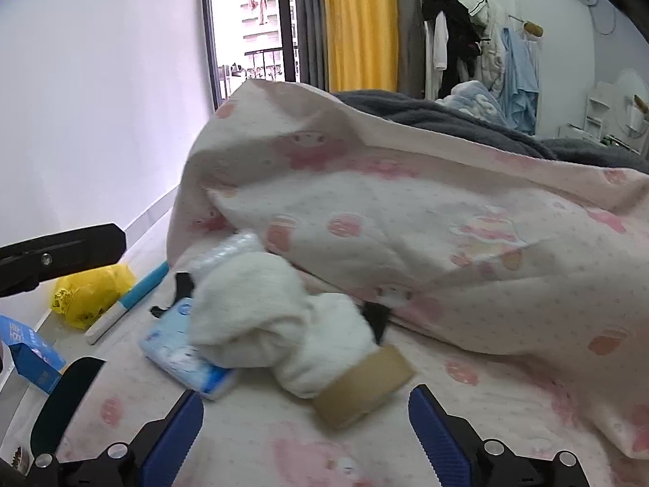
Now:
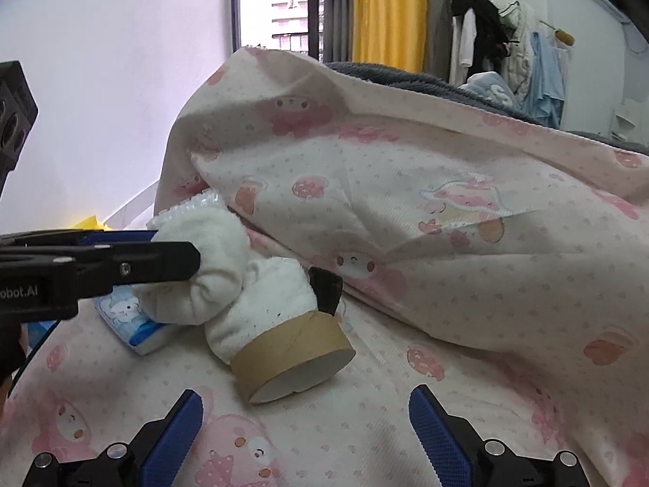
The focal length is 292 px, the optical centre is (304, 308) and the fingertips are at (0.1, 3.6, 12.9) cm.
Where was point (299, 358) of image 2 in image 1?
[382, 387]
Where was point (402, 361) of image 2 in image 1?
[443, 373]
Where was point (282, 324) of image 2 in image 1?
[357, 358]
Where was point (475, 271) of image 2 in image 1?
[499, 294]
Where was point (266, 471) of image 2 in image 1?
[358, 485]
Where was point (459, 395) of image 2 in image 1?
[493, 395]
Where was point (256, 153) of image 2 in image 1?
[276, 189]
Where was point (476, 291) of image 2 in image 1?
[501, 310]
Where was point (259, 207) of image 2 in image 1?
[295, 245]
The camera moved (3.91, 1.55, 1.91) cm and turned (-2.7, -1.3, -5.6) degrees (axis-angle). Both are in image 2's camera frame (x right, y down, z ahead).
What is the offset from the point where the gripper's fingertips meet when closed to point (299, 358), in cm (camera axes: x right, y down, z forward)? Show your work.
In image 1: (382, 387)
Lens distortion: small
Corrected for the turn = (382, 387) rotated by (2.7, 1.3, 5.6) degrees = (381, 380)
Shift in x = 381 - 299 = 82 px
Pixels from centre = 381 - 304 = 77 px
Depth = (focal length · move right - pixels from centre · move ahead) / shift = (292 · 3.91 - 77 · 1.91) / 82 = (1141.72 - 147.07) / 82 = 994.65 / 82 = 12.1 cm
Right of the camera = (x - centre x) · depth / focal length = (299 - 304) · 12.1 / 292 = -0.2 cm
Down from the camera = (y - centre y) · depth / focal length = (358 - 308) · 12.1 / 292 = 2.1 cm
From the fingertips = (right, down, depth) - fingertips = (-0.2, 2.1, 12.1) - (0.1, 3.6, 12.9) = (-0.3, -1.5, -0.8) cm
Between the fingers? maybe
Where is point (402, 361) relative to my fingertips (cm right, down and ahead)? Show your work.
In image 1: (443, 373)
Lens distortion: too large to triangulate
Estimated depth ≈ 16.8 cm
Right of the camera ≈ 5.9 cm
Down from the camera ≈ 3.2 cm
From the fingertips = (right, down, depth) - fingertips = (5.9, 3.2, 16.8) - (0.1, 3.6, 12.9) = (5.8, -0.4, 3.9) cm
Between the fingers? no
